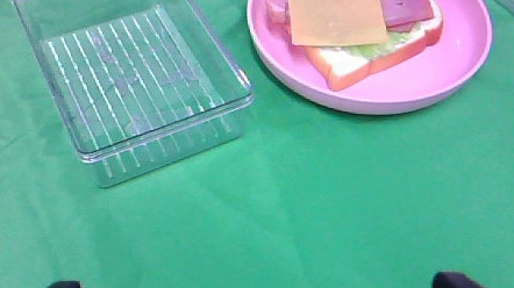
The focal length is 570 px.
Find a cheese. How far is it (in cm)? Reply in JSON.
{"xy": [335, 6], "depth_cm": 49.8}
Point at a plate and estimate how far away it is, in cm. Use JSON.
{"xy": [423, 80], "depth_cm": 49.3}
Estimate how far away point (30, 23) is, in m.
0.490
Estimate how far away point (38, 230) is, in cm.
40.6
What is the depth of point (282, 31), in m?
0.519
